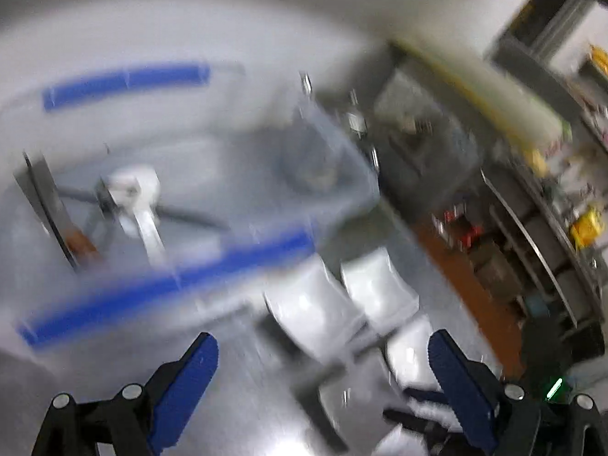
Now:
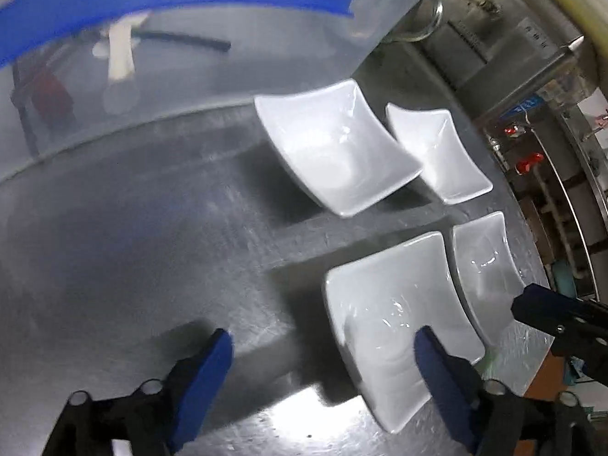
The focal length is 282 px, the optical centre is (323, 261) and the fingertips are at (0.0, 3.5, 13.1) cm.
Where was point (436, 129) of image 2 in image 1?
[376, 266]
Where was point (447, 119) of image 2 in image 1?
[384, 255]
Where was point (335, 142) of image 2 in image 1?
[311, 306]
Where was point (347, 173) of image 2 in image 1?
[321, 324]
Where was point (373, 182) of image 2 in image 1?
[336, 327]
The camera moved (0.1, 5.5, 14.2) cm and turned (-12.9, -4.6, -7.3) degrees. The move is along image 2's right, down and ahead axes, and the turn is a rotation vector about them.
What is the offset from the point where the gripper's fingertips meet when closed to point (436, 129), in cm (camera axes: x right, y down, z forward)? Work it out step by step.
Match in image 1: (376, 266)
Lens distortion: too large to triangulate
Estimated depth ≈ 21.6 cm
Right of the camera ≈ 10.0 cm
Down from the camera ≈ -11.7 cm
Offset = (right, down, depth) - fingertips = (10.0, -11.7, 21.6) - (0.0, 3.5, 13.1) = (10.0, -15.2, 8.5) cm
Between the fingers? no
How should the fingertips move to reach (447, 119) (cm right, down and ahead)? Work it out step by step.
Match in image 1: (384, 255)
Lens distortion: too large to triangulate
Estimated depth ≈ 22.1 cm
Right of the camera ≈ 11.6 cm
Down from the camera ≈ -13.2 cm
Offset = (right, down, depth) - fingertips = (11.6, -13.2, 22.1) - (0.0, 3.5, 13.1) = (11.6, -16.7, 9.0) cm
Between the fingers? no
